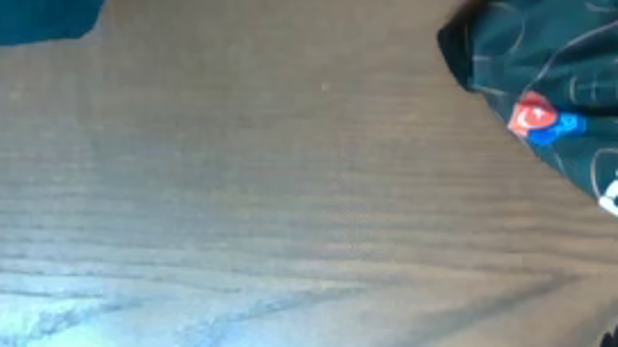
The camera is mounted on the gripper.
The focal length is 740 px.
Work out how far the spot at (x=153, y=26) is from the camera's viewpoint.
34.1 cm.
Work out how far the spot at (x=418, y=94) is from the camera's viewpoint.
37.6 cm.
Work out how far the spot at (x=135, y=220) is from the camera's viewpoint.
34.7 cm.
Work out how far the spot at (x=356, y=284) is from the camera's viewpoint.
37.6 cm.
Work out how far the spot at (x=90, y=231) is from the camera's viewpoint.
34.2 cm.
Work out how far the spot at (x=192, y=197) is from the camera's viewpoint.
35.2 cm.
